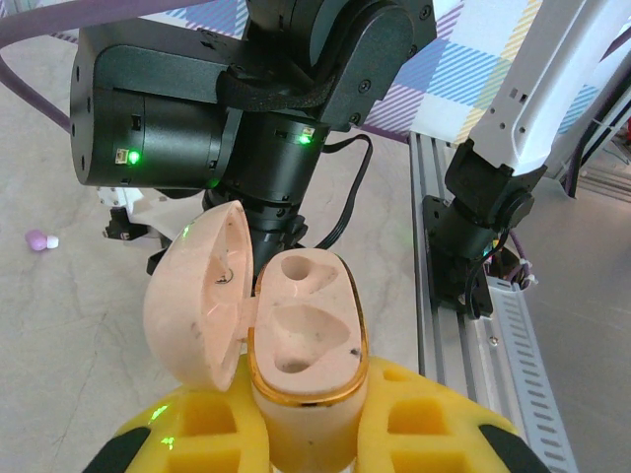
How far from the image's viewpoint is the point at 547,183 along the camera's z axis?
0.70m

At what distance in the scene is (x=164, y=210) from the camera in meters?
0.27

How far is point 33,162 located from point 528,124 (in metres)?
0.52

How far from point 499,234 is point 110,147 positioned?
41.4cm

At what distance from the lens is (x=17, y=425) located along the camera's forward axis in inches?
9.97

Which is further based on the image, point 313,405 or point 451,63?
point 451,63

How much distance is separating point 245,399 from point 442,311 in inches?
15.15

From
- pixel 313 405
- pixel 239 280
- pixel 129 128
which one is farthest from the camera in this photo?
pixel 129 128

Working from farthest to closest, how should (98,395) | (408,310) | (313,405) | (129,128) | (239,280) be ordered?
(408,310) > (98,395) > (129,128) > (239,280) > (313,405)

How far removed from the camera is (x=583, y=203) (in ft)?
2.21

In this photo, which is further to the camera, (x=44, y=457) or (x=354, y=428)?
(x=44, y=457)

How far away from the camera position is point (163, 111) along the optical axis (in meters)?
0.16

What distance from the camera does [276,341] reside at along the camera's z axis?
0.07 metres

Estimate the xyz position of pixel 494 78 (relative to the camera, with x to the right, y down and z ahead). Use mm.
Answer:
(312, -270, 649)

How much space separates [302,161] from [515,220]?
30.0 centimetres

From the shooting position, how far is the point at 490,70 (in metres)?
0.64

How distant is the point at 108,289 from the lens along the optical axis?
34.2 cm

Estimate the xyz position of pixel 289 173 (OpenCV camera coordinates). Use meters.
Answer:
(-0.011, -0.034, 0.204)

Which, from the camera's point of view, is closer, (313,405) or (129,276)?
(313,405)

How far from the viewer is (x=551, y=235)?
0.57m

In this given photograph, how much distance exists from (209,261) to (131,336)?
28.8cm

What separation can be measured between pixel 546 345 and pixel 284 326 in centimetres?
43.8

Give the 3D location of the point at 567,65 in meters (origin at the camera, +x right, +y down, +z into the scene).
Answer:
(0.198, -0.133, 0.295)
